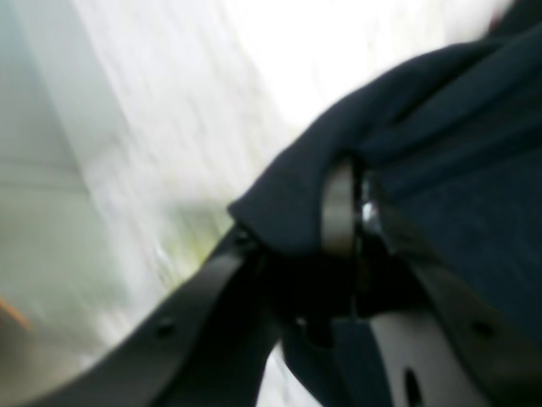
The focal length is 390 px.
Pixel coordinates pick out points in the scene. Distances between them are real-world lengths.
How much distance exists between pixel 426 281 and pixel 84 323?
0.398m

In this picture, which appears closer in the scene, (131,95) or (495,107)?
(495,107)

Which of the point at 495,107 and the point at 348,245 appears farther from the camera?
the point at 495,107

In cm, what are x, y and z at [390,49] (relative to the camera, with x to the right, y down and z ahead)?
(8.0, -10.2, 25.0)

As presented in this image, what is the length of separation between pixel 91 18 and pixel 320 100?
0.846ft

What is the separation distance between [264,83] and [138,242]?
0.183 metres

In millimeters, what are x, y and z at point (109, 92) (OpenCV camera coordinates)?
(-149, -104, 392)

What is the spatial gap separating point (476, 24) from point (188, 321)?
0.242 metres

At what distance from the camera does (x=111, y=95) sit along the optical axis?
1.283 ft

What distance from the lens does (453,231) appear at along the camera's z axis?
203mm

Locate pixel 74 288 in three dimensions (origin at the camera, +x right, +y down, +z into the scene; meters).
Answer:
(-0.183, 0.081, 0.402)

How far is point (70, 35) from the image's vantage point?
1.347ft

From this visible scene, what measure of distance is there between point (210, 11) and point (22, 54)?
217mm

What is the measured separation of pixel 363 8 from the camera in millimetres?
257

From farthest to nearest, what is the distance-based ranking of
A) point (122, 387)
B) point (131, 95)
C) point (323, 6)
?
point (131, 95) → point (323, 6) → point (122, 387)

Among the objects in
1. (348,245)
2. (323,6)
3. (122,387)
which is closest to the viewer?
(122,387)

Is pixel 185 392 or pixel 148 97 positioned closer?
pixel 185 392

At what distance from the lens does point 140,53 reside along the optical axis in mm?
372

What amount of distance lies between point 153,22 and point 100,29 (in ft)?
0.217

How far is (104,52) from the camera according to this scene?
0.393m

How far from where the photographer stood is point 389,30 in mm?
249

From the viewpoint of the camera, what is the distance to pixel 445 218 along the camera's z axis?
20.3cm

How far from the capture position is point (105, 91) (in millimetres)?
394
